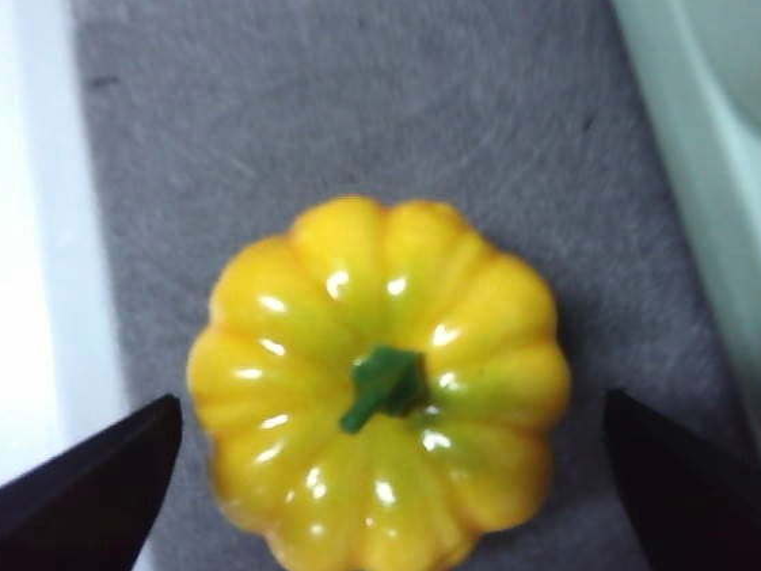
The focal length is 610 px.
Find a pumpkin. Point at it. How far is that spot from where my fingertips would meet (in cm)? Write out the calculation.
Where the fingertips would meet: at (396, 413), depth ~ 12.3 cm
Pumpkin: at (379, 384), depth ~ 10.9 cm
Forward = object depth - fingertip depth = 10.9 - 12.3 = -1.4 cm
Right of the fingertips ~ -0.3 cm
Down from the fingertips ~ -0.9 cm
Straight-line distance = sqrt(forward**2 + right**2 + down**2) = sqrt((-1.4)**2 + (-0.3)**2 + (-0.9)**2) = 1.7 cm
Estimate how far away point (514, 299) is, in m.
0.119
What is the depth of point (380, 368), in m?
0.110
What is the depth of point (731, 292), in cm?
12.4
